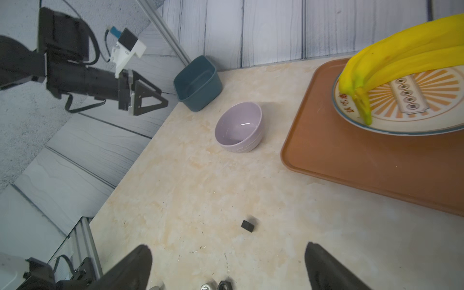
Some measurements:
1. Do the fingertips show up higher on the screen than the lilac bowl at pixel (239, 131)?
no
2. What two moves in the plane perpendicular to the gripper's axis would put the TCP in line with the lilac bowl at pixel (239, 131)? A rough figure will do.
right: 2 centimeters, then down: 4 centimeters
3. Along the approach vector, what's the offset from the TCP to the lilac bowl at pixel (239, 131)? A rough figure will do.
31 centimeters
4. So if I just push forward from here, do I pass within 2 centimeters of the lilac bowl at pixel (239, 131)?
no
